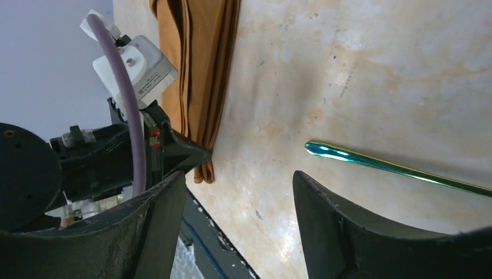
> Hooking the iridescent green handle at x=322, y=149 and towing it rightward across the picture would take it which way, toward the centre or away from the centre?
Away from the centre
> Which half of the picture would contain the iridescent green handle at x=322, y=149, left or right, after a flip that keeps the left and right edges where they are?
Right
